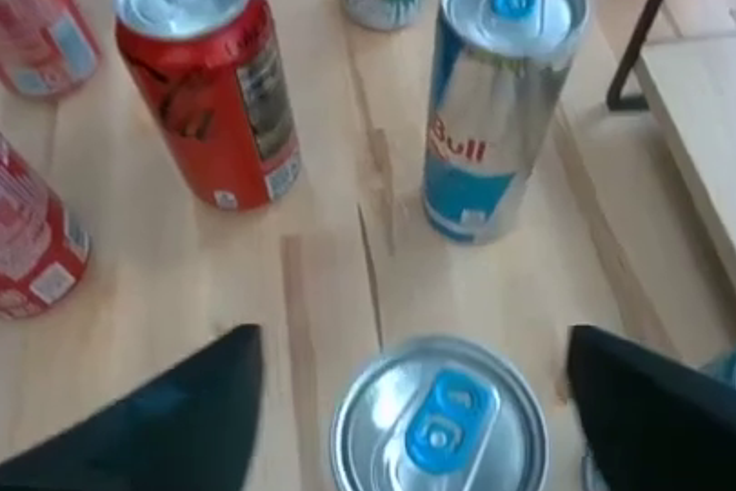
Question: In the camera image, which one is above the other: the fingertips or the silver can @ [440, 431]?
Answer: The fingertips.

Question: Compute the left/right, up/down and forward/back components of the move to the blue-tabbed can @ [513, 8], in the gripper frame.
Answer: 3.7 centimetres to the right / 6.5 centimetres up / 12.6 centimetres forward.

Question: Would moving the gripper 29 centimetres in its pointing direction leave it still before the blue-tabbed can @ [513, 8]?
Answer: Nope.

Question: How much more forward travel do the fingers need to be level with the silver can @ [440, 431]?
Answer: Approx. 2.0 centimetres.

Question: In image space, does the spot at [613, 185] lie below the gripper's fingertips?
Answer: Nope.

